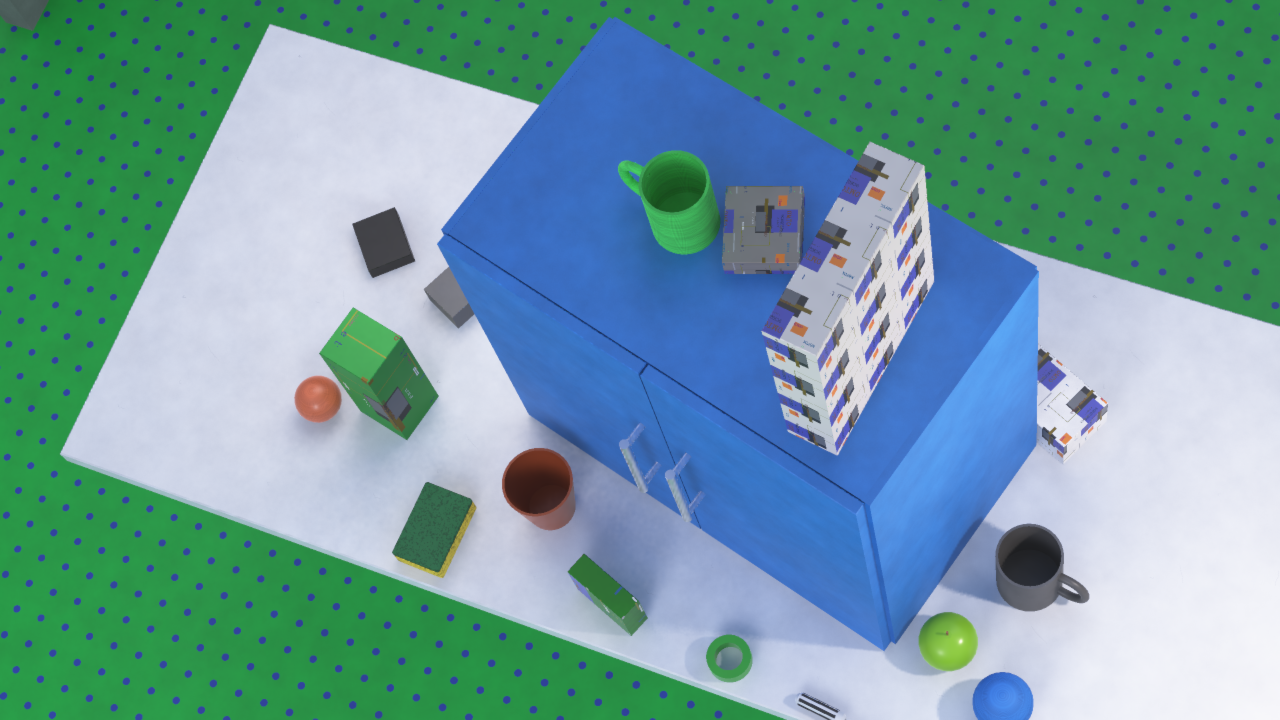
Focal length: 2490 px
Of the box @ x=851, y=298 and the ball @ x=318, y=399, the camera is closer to the box.
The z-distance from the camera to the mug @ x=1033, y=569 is 2.8 meters.
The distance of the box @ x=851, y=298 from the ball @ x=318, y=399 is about 1.0 meters.
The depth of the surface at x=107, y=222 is 3.9 meters.
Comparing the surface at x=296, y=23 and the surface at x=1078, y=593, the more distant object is the surface at x=296, y=23.
